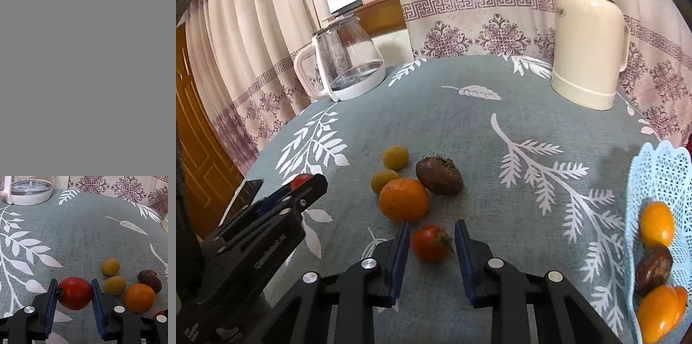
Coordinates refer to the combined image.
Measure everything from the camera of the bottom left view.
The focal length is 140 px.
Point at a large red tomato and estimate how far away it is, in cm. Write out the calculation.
Pixel: (75, 294)
Edges: (58, 284), (90, 301)
Size in pixels = √((90 − 58)² + (301 − 284)²) = 36 px
Physical size ≈ 2.9 cm
Distance = focal length × physical size / size in pixels = 140 × 2.9 / 36 = 11.3 cm
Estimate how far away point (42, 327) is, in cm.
6.8
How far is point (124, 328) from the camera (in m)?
0.062
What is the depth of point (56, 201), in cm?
39.0
